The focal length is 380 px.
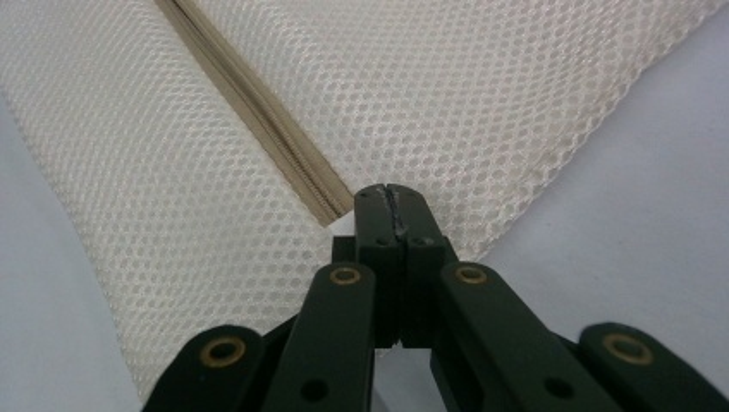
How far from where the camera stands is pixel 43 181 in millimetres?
160

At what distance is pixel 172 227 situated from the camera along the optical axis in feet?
0.357

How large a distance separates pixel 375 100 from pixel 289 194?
40mm

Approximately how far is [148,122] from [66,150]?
36 millimetres

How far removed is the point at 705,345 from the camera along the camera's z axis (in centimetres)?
8.9

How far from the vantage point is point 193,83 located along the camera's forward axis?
140 mm

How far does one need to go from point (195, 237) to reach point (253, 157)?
2.9 centimetres

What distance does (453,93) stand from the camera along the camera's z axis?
0.373 ft

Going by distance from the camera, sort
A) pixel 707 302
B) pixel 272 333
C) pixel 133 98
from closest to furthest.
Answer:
pixel 272 333 → pixel 707 302 → pixel 133 98

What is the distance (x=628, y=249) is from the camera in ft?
0.328

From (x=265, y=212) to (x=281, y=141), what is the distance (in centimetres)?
2.8

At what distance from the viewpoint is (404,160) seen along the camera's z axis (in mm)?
102

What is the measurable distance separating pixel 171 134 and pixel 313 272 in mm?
75

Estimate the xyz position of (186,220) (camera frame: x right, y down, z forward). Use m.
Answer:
(-0.052, 0.004, 0.109)

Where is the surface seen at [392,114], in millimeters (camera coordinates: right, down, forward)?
(9, -27, 112)

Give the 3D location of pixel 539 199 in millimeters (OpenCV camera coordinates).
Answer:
(45, -1, 95)

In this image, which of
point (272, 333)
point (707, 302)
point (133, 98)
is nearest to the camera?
point (272, 333)

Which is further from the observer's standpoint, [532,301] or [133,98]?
[133,98]

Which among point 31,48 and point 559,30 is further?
point 31,48

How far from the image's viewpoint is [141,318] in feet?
0.318

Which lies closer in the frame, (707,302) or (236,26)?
(707,302)

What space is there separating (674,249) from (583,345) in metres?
0.064

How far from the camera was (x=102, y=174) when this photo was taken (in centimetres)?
12.8
